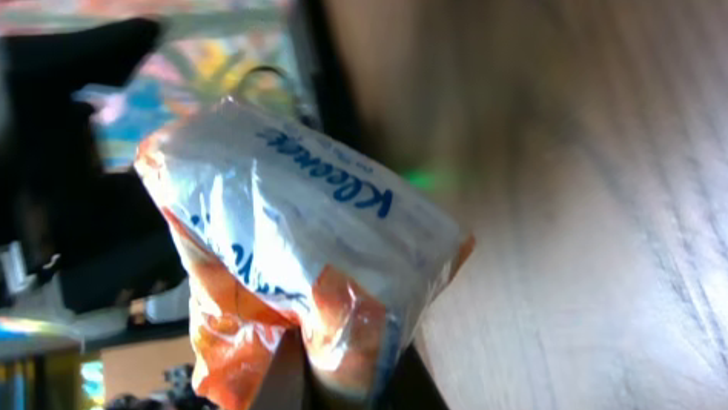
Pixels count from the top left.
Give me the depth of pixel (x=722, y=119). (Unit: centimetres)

about 13.2 centimetres

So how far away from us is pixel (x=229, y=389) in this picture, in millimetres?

about 100 millimetres

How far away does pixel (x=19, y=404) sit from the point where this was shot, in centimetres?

about 399.7 centimetres

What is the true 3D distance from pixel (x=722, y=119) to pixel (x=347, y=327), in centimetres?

about 12.0 centimetres

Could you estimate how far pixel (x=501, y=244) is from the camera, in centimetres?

about 22.9 centimetres

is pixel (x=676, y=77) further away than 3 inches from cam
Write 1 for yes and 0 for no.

1

